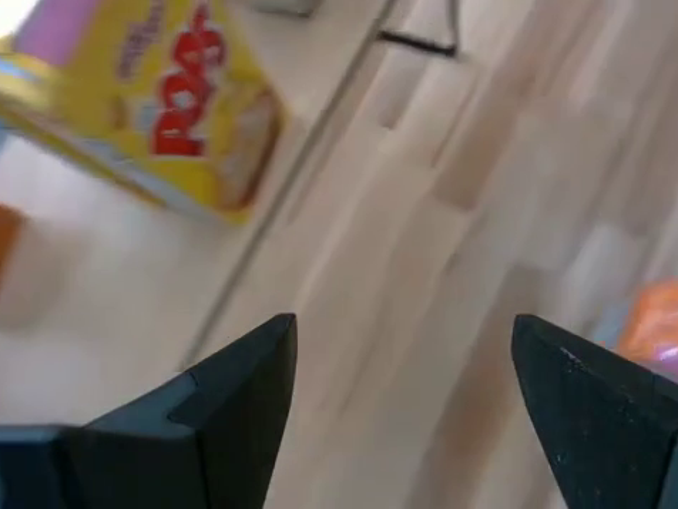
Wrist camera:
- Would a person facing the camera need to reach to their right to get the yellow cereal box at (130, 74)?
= yes
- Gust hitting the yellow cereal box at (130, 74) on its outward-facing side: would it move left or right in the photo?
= right
